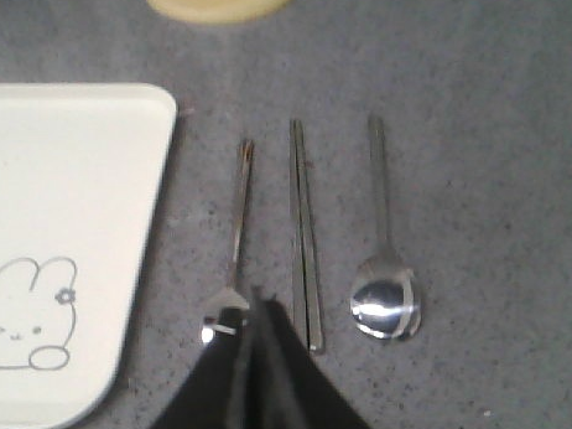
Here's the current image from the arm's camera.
(1) A person facing the same way as the camera: which side of the fork seen at (237,237) is the spoon seen at (383,274) on for them, left or right?
Solution: Right
(2) Which edge should a side-to-side scan start from, left or right, if the fork seen at (237,237) is meant to come after the spoon seen at (383,274)?
Solution: Right
